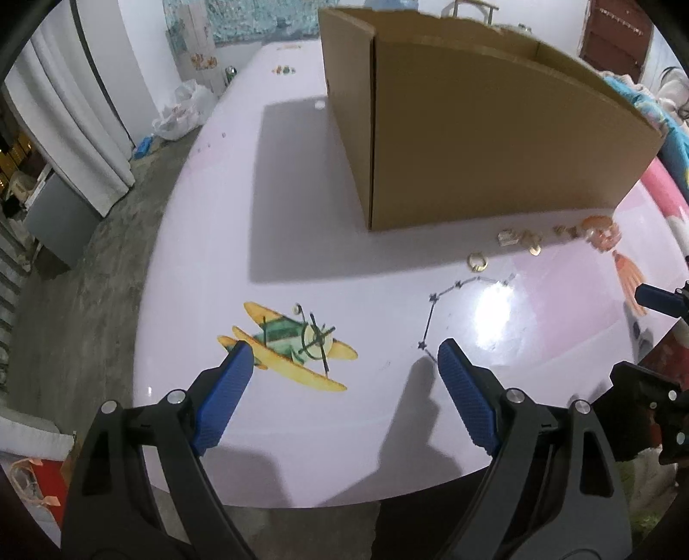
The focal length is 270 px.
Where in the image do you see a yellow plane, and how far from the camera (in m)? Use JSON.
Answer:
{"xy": [293, 345], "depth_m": 0.128}

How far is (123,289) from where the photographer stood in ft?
2.239

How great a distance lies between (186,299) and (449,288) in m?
0.155

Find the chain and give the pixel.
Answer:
(433, 298)

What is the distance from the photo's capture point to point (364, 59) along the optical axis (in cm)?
7.3

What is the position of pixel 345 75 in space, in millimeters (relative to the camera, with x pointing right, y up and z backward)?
(-1, 112, -118)

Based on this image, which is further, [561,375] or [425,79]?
[561,375]

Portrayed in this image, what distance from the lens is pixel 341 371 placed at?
121 mm

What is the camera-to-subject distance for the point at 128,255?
29.48 inches

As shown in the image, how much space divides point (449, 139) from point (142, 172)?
4.862 feet

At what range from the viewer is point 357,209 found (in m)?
0.167

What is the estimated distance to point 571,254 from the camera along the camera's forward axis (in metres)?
0.146

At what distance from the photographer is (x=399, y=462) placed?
0.099 m

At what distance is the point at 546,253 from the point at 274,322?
0.598 ft

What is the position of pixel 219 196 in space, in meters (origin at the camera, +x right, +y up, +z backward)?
(-0.097, 0.060, -0.180)

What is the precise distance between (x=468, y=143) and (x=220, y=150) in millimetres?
213

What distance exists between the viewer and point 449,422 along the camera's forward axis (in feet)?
0.350

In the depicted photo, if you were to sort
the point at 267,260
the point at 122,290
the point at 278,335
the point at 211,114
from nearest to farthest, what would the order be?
the point at 278,335, the point at 267,260, the point at 211,114, the point at 122,290

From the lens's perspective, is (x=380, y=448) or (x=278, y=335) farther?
(x=278, y=335)

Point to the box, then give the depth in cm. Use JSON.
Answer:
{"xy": [487, 142], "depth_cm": 10.2}
